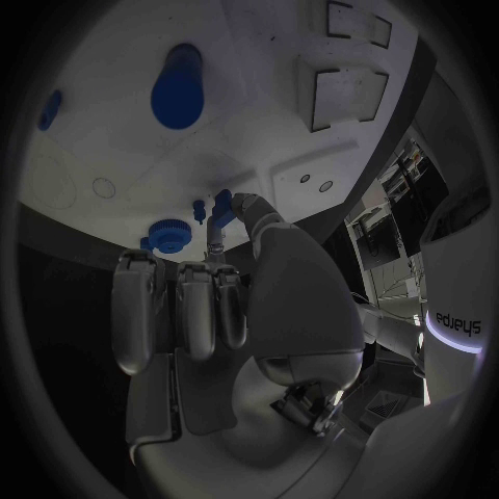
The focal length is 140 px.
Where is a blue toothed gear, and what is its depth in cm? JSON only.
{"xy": [168, 234], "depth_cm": 16.3}
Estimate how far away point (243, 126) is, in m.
0.091
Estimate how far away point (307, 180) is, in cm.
15.6
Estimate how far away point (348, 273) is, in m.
1.222
